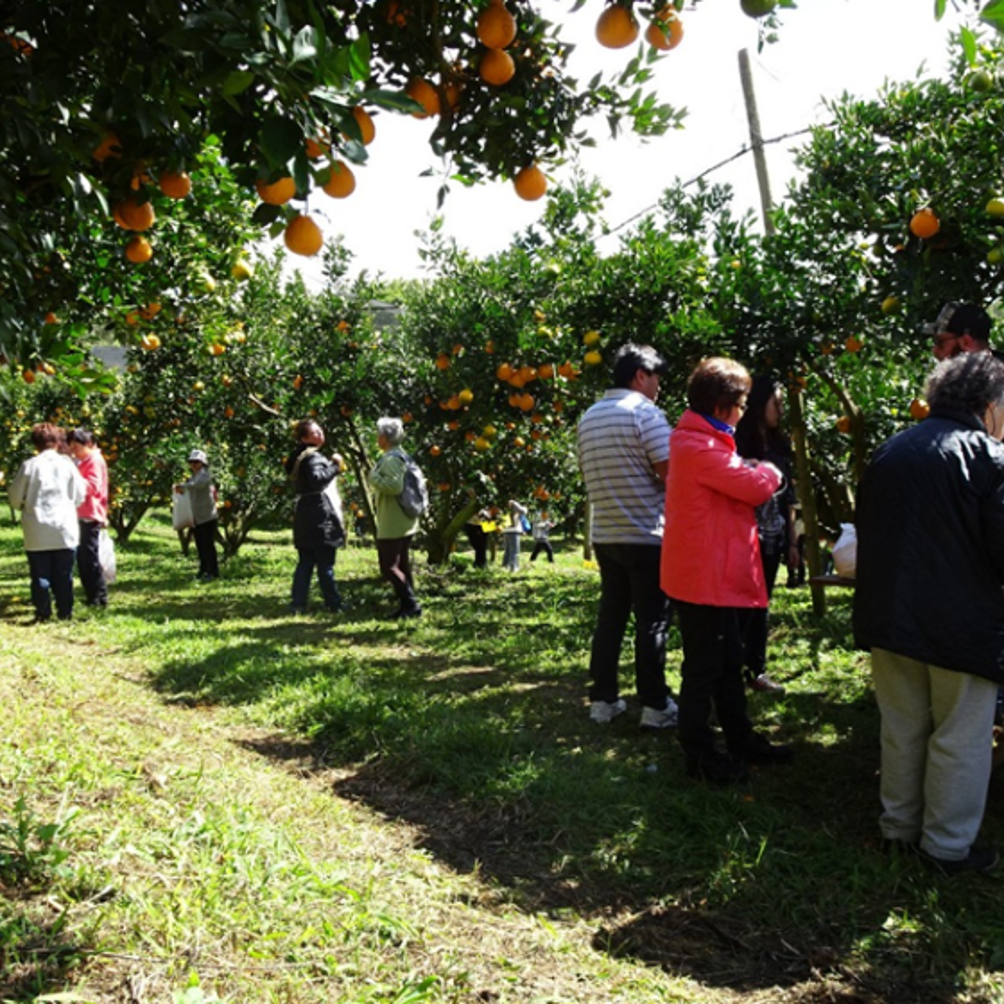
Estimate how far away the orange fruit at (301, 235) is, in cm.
233.2
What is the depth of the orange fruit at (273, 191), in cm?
215.0
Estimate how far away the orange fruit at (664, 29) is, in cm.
257.0
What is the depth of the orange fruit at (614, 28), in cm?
233.8
